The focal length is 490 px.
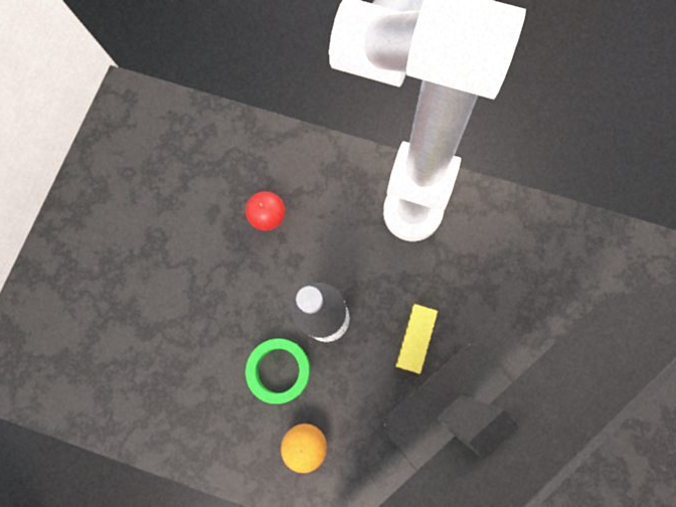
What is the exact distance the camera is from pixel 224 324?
34.73 inches

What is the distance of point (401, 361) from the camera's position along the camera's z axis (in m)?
0.821

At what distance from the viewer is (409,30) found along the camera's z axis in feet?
1.580

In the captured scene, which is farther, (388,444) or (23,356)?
(23,356)

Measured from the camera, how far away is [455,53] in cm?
42.9

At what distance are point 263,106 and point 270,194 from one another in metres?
0.930

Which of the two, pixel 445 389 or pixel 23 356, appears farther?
pixel 23 356

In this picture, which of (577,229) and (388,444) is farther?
(577,229)

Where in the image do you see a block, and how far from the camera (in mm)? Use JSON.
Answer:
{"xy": [416, 338], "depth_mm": 828}

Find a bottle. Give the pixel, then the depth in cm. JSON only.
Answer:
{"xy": [321, 312], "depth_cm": 62.1}

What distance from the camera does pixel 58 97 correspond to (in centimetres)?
91.0

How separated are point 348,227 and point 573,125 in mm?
1121

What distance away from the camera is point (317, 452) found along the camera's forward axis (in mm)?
769

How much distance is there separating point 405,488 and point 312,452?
0.508ft

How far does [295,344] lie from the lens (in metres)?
0.843

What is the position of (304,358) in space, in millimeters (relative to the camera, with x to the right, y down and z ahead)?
(-57, 179, 837)

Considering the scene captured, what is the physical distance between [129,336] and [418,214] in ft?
1.813

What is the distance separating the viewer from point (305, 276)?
0.893 m

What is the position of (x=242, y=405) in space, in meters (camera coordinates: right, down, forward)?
(-0.163, 0.262, 0.849)
